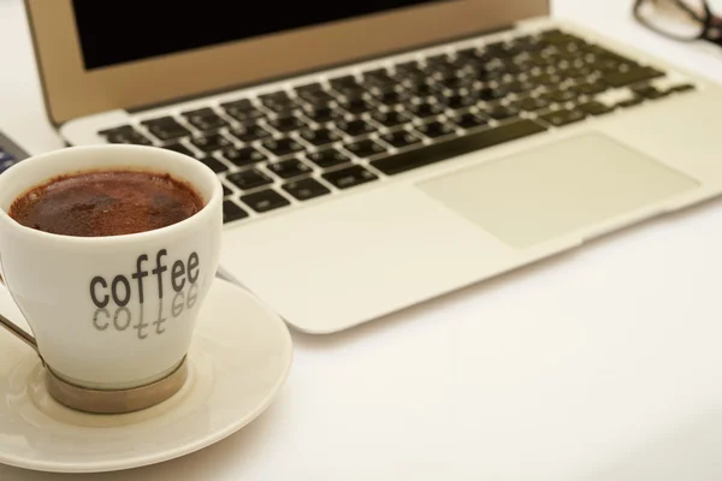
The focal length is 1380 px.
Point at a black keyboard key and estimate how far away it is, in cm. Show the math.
Location: (456, 147)
Edge pixels: (376, 167), (540, 125)
Apparent span = sqrt((540 - 376)^2 + (167 - 125)^2) = 169 px
Physical span ≈ 8.0 cm
Distance from the camera = focal length * physical span / apparent span = 1380 * 8.0 / 169 = 65.3 cm
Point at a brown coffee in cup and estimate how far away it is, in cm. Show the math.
Location: (105, 205)
Edge pixels: (9, 212), (201, 200)
Apparent span = sqrt((201 - 9)^2 + (212 - 200)^2) = 192 px
Physical span ≈ 6.8 cm
Distance from the camera = focal length * physical span / apparent span = 1380 * 6.8 / 192 = 48.9 cm
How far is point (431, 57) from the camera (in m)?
0.753
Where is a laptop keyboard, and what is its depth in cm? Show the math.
Location: (398, 117)
Edge pixels: (110, 141), (692, 88)
Apparent span = sqrt((692 - 110)^2 + (141 - 88)^2) = 584 px
Physical span ≈ 28.7 cm
Distance from the camera = focal length * physical span / apparent span = 1380 * 28.7 / 584 = 67.8 cm
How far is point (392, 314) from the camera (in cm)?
54.4
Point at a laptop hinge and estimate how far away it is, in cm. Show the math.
Location: (317, 71)
Edge pixels: (129, 111), (515, 24)
Apparent span = sqrt((515 - 129)^2 + (111 - 24)^2) = 396 px
Physical span ≈ 21.2 cm
Distance from the camera = focal length * physical span / apparent span = 1380 * 21.2 / 396 = 73.9 cm
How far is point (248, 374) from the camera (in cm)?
49.6
